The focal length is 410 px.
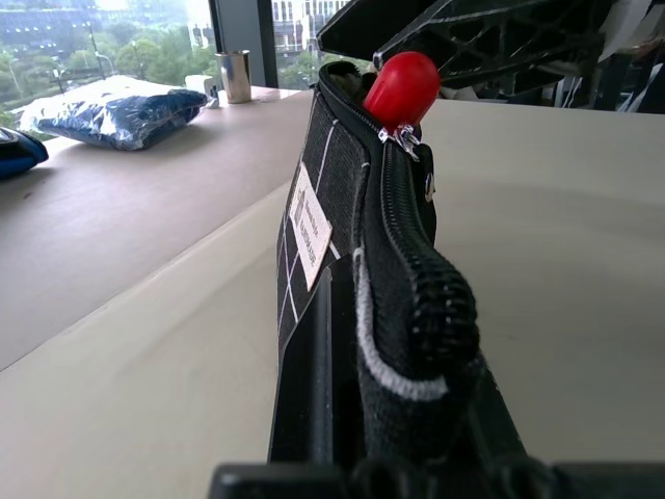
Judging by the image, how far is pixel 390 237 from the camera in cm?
6.9

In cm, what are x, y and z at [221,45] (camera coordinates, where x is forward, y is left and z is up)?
(99.2, 26.9, 51.0)

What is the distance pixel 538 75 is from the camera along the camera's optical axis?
126 mm

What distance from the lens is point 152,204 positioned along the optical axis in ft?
1.020

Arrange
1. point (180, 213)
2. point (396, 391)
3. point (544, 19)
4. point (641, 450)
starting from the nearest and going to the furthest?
point (396, 391), point (544, 19), point (641, 450), point (180, 213)

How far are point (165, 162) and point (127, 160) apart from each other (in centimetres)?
4.2

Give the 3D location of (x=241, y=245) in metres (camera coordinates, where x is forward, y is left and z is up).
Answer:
(0.259, 0.057, 0.004)

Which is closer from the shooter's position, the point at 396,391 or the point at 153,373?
the point at 396,391

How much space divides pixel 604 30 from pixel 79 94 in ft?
1.660

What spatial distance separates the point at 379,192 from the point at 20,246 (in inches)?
11.03

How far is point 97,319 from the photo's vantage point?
20.4 cm

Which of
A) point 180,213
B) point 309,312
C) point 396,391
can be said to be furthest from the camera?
point 180,213

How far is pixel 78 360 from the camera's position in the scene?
0.182m

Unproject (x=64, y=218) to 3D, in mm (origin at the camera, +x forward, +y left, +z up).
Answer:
(294, 194, 24)

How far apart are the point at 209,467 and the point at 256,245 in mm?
142

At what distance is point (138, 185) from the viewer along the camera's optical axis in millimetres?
347

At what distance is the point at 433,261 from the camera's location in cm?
6.4

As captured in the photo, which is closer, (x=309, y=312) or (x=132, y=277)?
(x=309, y=312)

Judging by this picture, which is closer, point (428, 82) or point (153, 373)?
point (428, 82)

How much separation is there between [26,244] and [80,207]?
0.055m

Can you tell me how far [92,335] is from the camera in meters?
0.195

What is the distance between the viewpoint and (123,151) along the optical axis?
42.7cm

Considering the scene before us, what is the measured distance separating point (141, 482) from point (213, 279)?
0.372 feet
